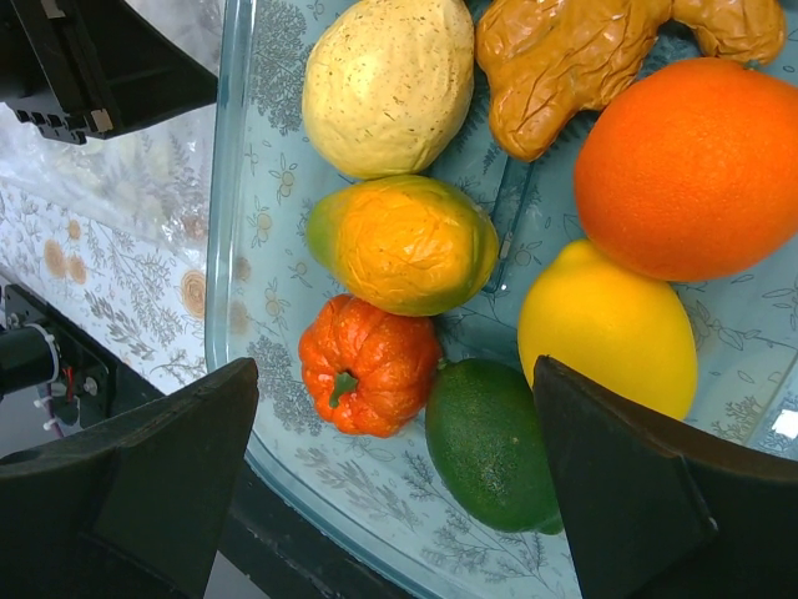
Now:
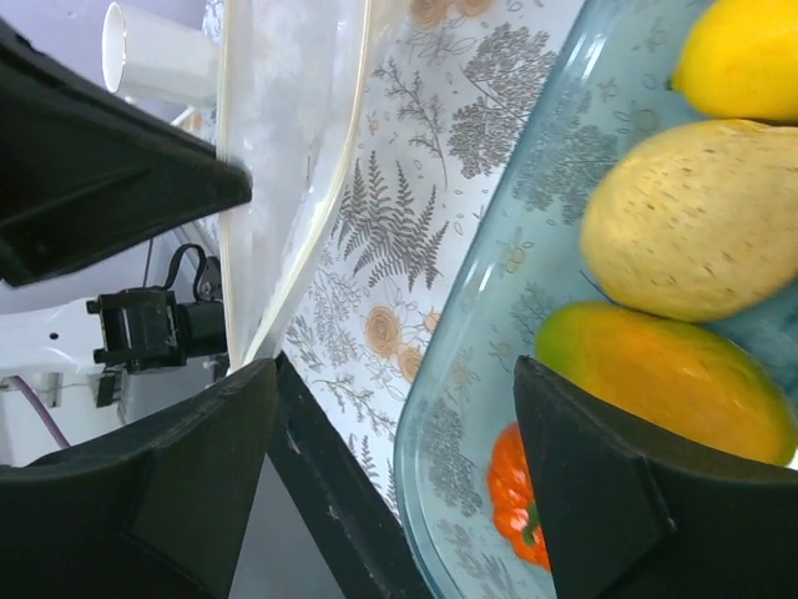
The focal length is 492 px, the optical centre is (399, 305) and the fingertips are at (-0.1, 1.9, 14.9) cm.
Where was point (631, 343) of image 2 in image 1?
[359, 200]
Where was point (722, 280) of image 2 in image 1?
[400, 121]
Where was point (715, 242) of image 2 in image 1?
[382, 89]
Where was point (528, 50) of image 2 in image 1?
out of view
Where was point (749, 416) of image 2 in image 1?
[443, 220]
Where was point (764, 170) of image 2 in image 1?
[400, 22]
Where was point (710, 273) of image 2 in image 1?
[389, 118]
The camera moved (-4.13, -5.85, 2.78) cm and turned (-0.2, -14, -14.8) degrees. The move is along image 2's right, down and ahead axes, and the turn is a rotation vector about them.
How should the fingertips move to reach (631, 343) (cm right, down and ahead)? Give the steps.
In image 1: (359, 200)
Lens distortion: small
Corrected for the turn = (359, 200) rotated by (0.2, 14, 14.8) degrees = (508, 205)
Shift in y = 205 − 343 = -138 px
Pixels from centre = 205 − 305 = -100 px
Depth = (focal length × move down − pixels from centre × move ahead) ÷ shift = (492 × (-5.85) − (-100) × 2.78) ÷ (-138) = (-2878.2 − (-278)) ÷ (-138) = -2600.2 ÷ (-138) = 18.8 cm
Right of the camera = (x − centre x) × depth ÷ focal length = (631 − 399) × 18.8 ÷ 492 = 8.9 cm
Down from the camera = (y − centre y) × depth ÷ focal length = (343 − 305) × 18.8 ÷ 492 = 1.5 cm
Offset = (right, down, depth) − fingertips = (8.9, 1.5, 18.8) − (-0.1, 1.9, 14.9) = (9.0, -0.4, 3.9) cm
If I closed now, would that point be between the fingertips? no
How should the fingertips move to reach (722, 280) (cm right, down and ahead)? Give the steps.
In image 1: (400, 121)
Lens distortion: small
Corrected for the turn = (400, 121) rotated by (0.2, 14, 14.8) degrees = (572, 134)
Shift in x = 572 − 722 = -150 px
Pixels from centre = 572 − 399 = 173 px
Depth = (focal length × move right − pixels from centre × move ahead) ÷ shift = (492 × (-4.13) − 173 × 2.78) ÷ (-150) = (-2031.96 − 480.94) ÷ (-150) = -2512.9 ÷ (-150) = 16.8 cm
Right of the camera = (x − centre x) × depth ÷ focal length = (722 − 399) × 16.8 ÷ 492 = 11.0 cm
Down from the camera = (y − centre y) × depth ÷ focal length = (280 − 305) × 16.8 ÷ 492 = -0.9 cm
Offset = (right, down, depth) − fingertips = (11.0, -0.9, 16.8) − (-0.1, 1.9, 14.9) = (11.1, -2.8, 1.9) cm
If I closed now, would that point be between the fingertips? no
